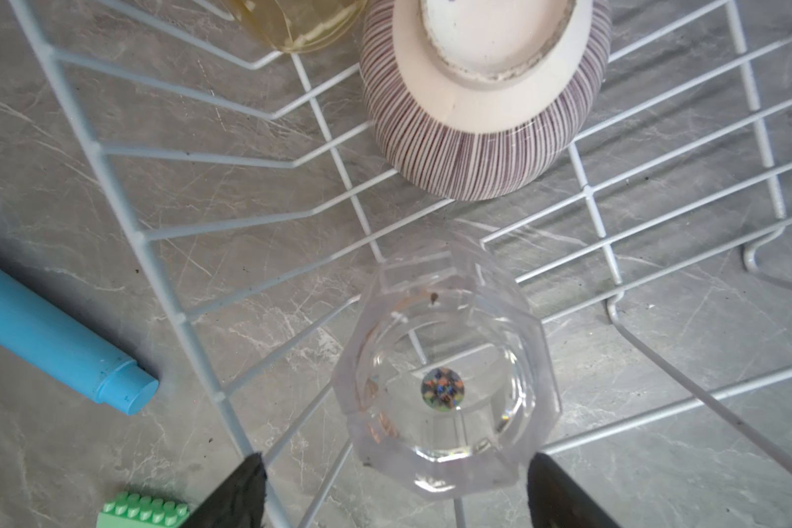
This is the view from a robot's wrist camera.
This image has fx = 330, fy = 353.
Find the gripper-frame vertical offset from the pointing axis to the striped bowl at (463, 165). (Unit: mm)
Up: 68mm.
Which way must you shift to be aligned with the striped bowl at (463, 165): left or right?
Right.
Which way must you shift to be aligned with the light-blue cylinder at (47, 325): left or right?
Left.
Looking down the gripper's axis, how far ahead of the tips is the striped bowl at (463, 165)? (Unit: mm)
82mm.
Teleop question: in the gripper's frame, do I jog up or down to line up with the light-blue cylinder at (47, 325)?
Down.
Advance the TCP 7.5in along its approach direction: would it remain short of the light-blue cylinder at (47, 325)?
No.
